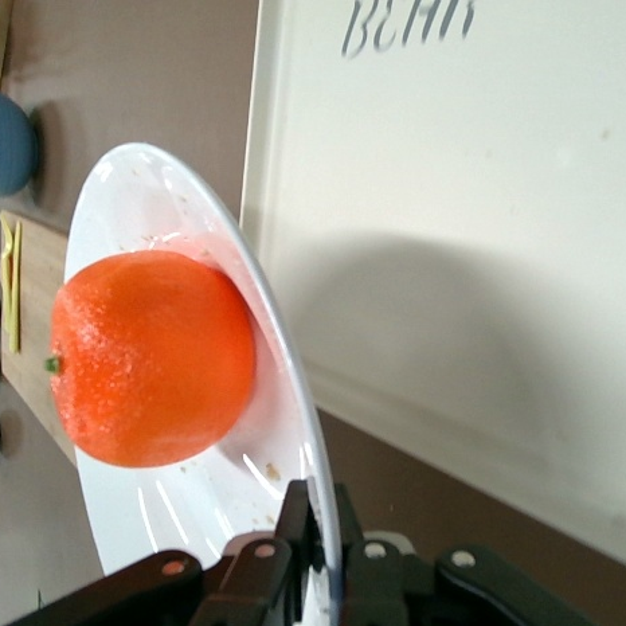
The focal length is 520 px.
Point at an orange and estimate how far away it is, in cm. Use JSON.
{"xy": [151, 363], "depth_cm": 16.1}
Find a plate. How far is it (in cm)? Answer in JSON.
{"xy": [143, 200], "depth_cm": 19.0}
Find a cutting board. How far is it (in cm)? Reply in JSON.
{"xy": [43, 245], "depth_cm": 58.8}
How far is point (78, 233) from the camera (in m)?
0.217
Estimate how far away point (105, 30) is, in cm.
47.3
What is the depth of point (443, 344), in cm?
23.4
